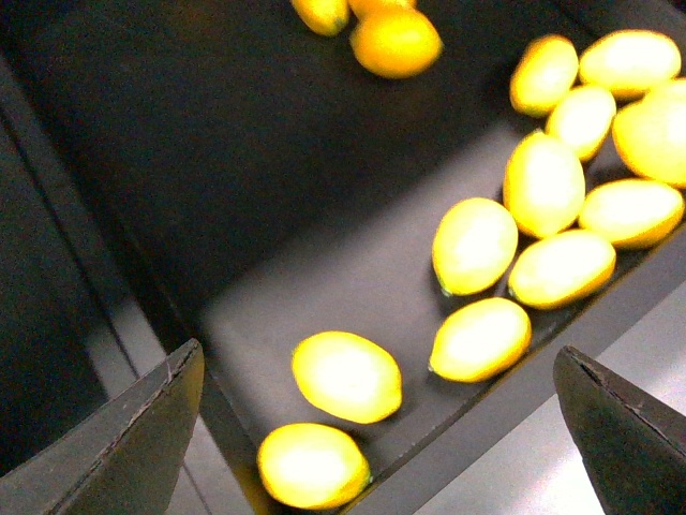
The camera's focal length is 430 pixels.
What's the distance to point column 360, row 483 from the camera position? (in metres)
Estimated at 0.302 m.
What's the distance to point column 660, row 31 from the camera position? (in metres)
Estimated at 0.396 m.
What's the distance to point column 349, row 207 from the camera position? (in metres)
Estimated at 0.422 m.
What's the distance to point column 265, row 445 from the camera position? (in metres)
Estimated at 0.320 m.
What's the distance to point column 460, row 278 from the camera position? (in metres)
Estimated at 0.336 m.
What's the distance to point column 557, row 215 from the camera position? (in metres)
Estimated at 0.342 m.
